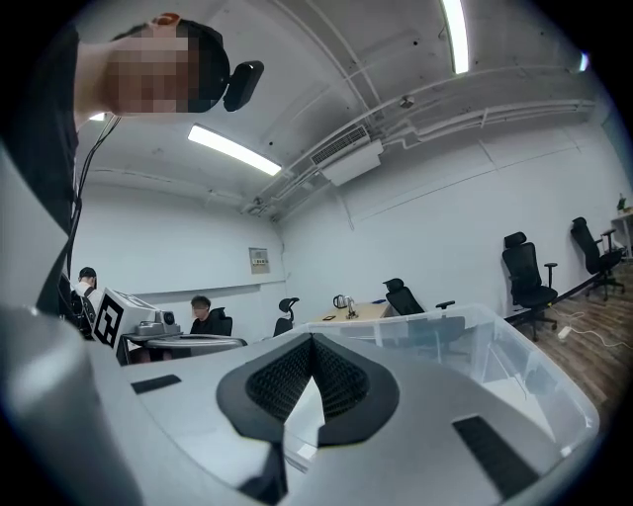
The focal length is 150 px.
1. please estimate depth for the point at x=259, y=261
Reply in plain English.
308 cm, roughly.
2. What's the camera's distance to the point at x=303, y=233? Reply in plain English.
It's about 333 cm away.
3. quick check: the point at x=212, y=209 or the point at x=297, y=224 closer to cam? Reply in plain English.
The point at x=212, y=209 is nearer the lens.
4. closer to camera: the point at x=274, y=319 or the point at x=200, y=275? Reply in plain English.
It looks like the point at x=200, y=275 is nearer.
